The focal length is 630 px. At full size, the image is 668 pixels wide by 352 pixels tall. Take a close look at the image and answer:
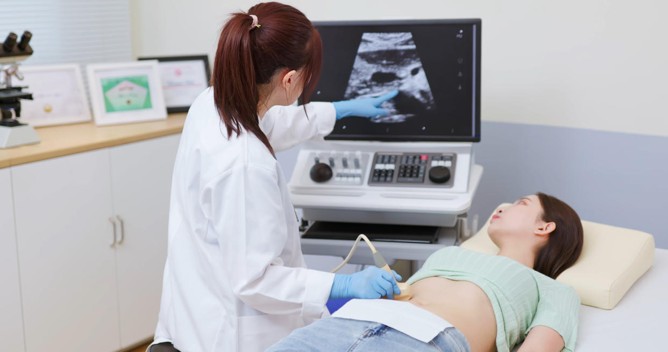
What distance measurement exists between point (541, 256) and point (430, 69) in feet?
2.16

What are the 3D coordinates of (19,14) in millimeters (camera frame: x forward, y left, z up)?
(2619, 1316, 674)

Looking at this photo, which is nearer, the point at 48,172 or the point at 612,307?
the point at 612,307

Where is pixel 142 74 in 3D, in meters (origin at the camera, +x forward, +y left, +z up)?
(2.64, 0.80, 0.43)

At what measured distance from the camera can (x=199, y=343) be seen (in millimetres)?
1400

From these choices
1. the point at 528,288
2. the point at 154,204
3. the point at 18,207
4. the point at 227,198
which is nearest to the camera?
the point at 227,198

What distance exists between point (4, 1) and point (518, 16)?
6.67ft

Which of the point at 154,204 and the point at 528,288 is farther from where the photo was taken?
the point at 154,204

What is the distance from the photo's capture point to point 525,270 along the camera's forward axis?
162cm

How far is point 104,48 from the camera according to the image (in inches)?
117

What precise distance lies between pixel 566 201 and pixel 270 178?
1442mm

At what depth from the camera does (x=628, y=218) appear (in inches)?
86.5

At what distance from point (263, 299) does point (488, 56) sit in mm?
1452

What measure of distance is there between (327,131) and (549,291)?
785 mm

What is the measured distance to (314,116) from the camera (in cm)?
187

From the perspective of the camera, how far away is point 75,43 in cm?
285

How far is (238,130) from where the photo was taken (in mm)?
1261

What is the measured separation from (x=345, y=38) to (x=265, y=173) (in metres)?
0.90

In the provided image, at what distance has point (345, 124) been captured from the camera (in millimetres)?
2074

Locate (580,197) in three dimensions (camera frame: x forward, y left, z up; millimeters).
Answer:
(2271, -894, -78)

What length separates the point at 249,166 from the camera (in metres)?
1.22

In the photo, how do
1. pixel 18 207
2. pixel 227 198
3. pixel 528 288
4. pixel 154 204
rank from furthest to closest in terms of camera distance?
pixel 154 204
pixel 18 207
pixel 528 288
pixel 227 198
